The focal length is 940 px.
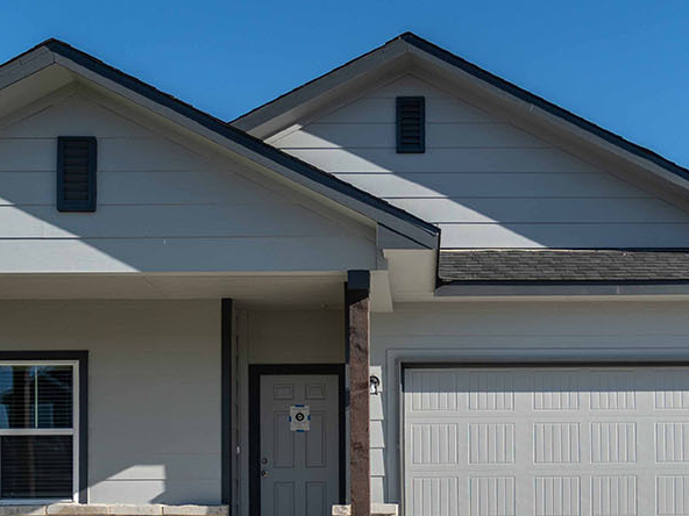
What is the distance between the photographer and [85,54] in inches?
318

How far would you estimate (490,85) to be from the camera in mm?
10871

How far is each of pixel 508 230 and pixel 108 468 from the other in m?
5.12

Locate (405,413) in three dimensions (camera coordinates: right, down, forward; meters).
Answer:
(0.62, 1.56, 9.36)

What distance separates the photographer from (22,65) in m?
8.03

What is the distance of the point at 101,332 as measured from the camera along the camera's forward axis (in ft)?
32.9

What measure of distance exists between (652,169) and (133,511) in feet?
22.1

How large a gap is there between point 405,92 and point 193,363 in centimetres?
407

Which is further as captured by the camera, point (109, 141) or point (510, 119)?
point (510, 119)

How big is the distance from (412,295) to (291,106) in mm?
2979

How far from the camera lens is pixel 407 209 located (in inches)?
438

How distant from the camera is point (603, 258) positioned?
1015 centimetres

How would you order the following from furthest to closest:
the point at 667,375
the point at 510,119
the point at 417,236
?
the point at 510,119
the point at 667,375
the point at 417,236

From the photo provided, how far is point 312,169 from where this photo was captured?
778cm

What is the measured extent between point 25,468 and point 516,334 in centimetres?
528

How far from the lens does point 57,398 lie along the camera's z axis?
9.98 m

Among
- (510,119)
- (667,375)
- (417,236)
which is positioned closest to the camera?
(417,236)

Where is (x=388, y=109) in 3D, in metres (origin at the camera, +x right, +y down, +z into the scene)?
(0.53, -1.73, 11.28)

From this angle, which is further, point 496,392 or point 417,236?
point 496,392

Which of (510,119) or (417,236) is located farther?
(510,119)

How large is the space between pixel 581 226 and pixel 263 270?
445 centimetres

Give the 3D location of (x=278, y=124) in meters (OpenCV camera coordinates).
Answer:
(-0.75, -1.53, 11.16)

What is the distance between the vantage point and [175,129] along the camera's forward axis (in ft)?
26.8
